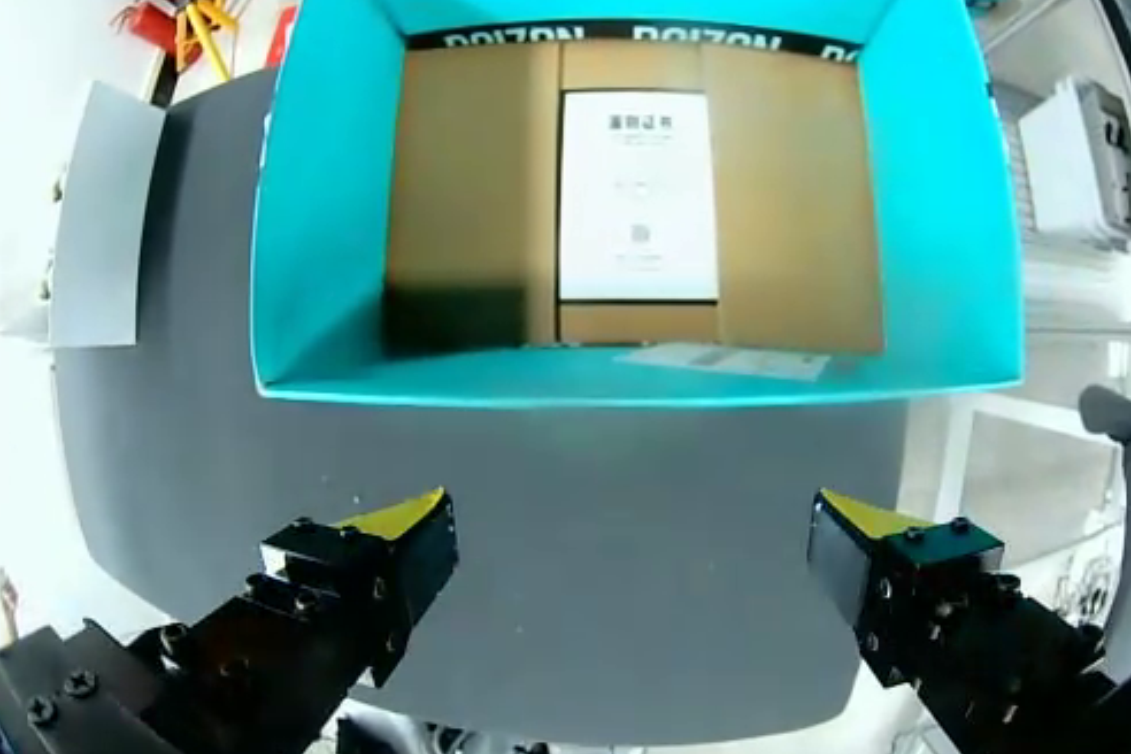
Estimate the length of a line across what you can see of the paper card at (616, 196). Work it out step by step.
True size ≈ 11.4 cm
Edge pixels: (559, 196), (713, 196)
Size in pixels = 713 - 559 = 154 px
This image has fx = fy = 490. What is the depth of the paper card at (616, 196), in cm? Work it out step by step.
Distance from the camera = focal length × true size / size in pixels = 490 × 11.4 / 154 = 36.3 cm
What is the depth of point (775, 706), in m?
0.360
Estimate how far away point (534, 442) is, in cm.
35.0
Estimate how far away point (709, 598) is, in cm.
35.5
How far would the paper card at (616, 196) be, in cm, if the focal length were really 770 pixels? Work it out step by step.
Distance from the camera = focal length × true size / size in pixels = 770 × 11.4 / 154 = 57.0 cm
